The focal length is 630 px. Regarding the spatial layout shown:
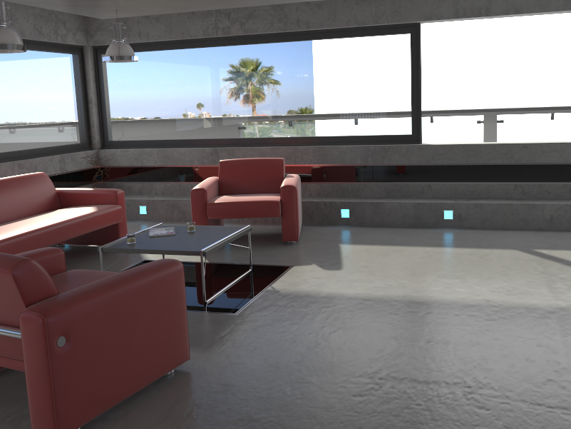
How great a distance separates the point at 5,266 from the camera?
118 inches

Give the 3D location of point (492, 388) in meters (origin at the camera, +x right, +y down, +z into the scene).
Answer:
(1.11, 0.93, 3.40)

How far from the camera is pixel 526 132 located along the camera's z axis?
9.69 m

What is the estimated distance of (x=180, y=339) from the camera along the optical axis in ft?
12.4

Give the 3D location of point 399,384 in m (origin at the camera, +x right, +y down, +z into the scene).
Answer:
(0.63, 0.94, 3.50)

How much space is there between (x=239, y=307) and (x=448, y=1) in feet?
15.4

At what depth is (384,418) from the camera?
3.14 metres

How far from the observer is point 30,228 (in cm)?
578

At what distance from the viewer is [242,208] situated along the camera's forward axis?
6851 mm

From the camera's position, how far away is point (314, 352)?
3.99m

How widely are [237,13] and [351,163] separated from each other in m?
2.49

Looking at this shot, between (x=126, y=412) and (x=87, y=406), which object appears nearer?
(x=87, y=406)

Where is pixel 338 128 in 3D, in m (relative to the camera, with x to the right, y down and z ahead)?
(0.70, -1.14, 8.33)

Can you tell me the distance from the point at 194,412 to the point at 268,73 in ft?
19.6

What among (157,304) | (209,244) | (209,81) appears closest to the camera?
(157,304)

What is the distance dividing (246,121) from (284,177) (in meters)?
1.45

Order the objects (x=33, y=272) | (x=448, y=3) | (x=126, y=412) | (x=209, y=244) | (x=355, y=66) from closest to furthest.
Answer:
(x=33, y=272) < (x=126, y=412) < (x=209, y=244) < (x=448, y=3) < (x=355, y=66)

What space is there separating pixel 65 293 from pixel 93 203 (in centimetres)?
415

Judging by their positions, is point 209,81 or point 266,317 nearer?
point 266,317

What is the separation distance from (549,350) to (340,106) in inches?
198

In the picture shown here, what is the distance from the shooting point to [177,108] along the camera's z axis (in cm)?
902

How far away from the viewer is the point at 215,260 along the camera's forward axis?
6.43 m

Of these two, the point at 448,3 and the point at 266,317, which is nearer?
the point at 266,317
